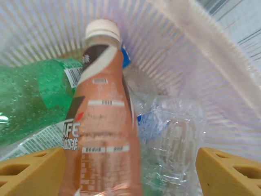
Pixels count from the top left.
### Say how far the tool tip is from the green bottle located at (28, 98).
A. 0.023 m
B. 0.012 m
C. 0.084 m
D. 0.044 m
C

